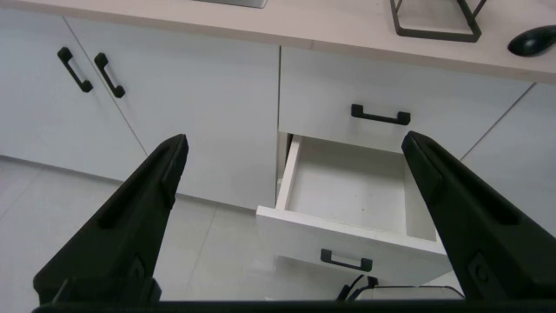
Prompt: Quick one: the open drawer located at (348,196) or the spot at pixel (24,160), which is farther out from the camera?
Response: Probably the spot at pixel (24,160).

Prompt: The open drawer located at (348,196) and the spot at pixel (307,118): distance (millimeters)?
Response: Somewhere around 271 millimeters.

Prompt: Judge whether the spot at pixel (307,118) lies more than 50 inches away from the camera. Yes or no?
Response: no

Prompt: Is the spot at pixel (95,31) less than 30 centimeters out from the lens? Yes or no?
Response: no

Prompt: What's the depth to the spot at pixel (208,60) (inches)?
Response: About 20 inches.

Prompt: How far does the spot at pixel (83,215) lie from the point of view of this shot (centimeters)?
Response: Somewhere near 104 centimeters.

